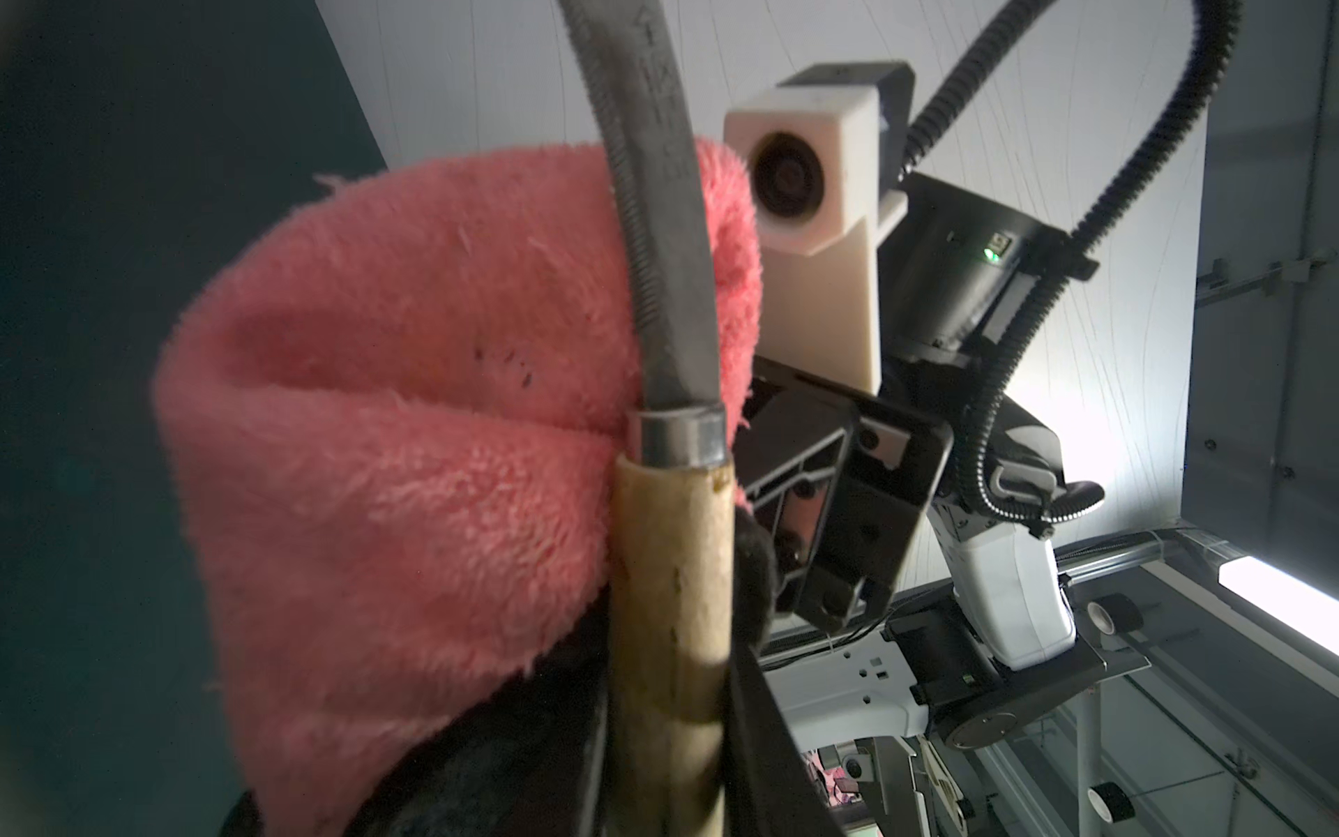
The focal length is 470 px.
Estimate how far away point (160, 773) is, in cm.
17.4
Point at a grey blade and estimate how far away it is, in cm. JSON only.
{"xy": [616, 30], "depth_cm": 5.6}
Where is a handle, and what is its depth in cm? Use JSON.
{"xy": [685, 568], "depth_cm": 6.4}
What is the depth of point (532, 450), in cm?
6.4
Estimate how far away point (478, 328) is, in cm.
6.7
